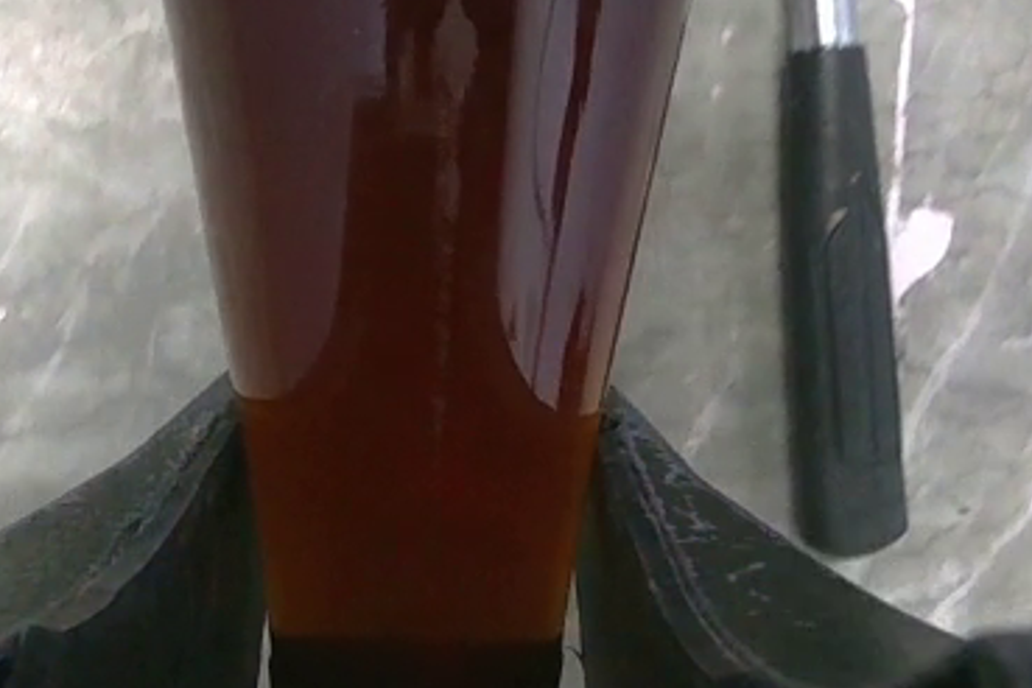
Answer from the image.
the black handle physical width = 1.7 cm
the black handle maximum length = 8.1 cm
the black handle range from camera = 18.7 cm
